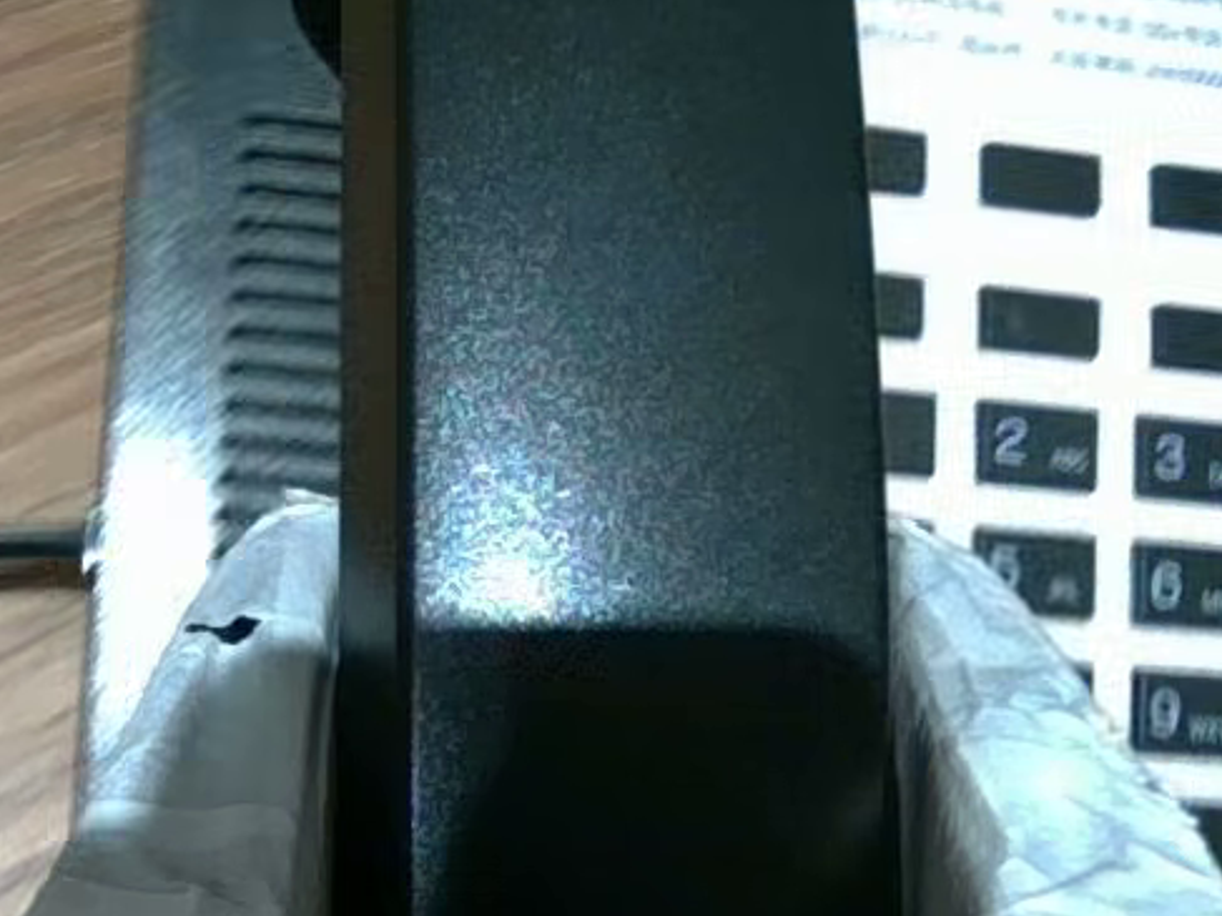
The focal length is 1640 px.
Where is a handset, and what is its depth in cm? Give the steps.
Position in the image: (595, 222)
Edges: (343, 588), (885, 593)
Span in pixels = √((885 − 343)² + (593 − 588)²) = 542 px
Real span ≈ 3.2 cm
Depth = focal length × real span ÷ span in pixels = 1640 × 3.2 ÷ 542 = 9.7 cm
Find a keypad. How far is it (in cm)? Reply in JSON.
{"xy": [1115, 442], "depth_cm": 19.8}
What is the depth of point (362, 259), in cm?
10.3
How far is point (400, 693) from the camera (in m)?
0.09
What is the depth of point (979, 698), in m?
0.09
